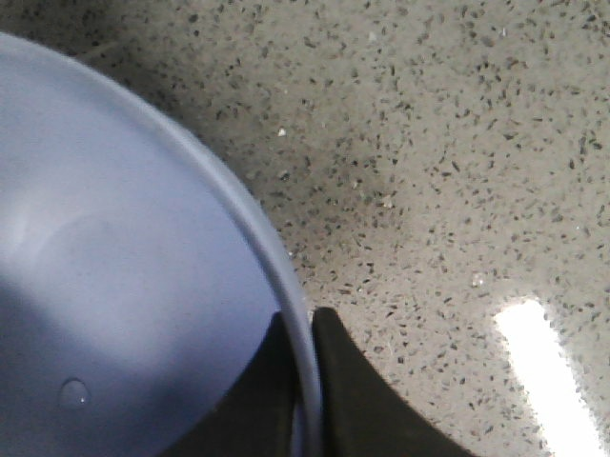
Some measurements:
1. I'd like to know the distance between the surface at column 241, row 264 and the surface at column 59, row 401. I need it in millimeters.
approx. 78 millimeters
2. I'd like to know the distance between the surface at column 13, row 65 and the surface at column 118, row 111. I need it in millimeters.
approx. 27 millimeters
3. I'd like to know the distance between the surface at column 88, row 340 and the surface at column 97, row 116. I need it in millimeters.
approx. 74 millimeters
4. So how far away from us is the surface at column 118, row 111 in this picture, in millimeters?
approx. 106 millimeters
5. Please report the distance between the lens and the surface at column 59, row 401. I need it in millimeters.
approx. 147 millimeters
